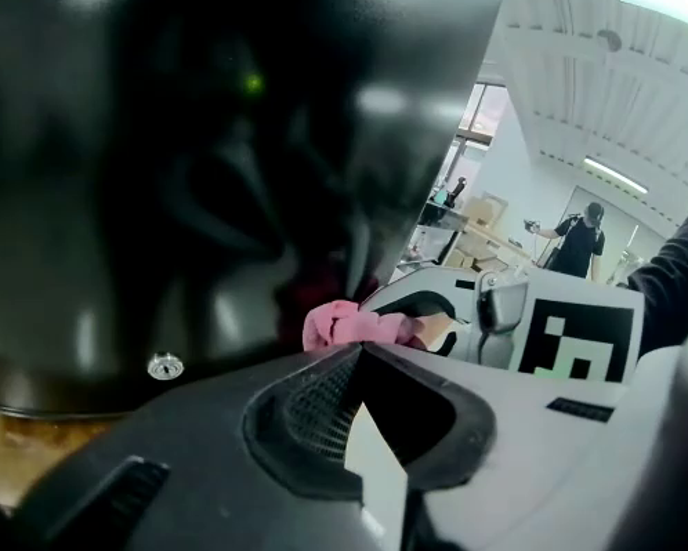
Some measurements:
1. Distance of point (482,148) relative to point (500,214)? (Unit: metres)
1.966 metres
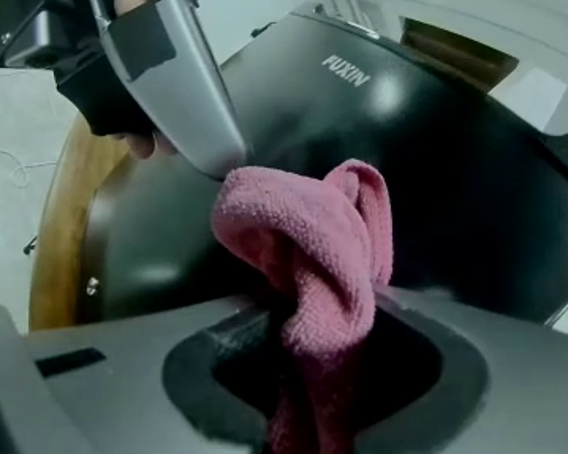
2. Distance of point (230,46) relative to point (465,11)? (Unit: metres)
2.666 metres
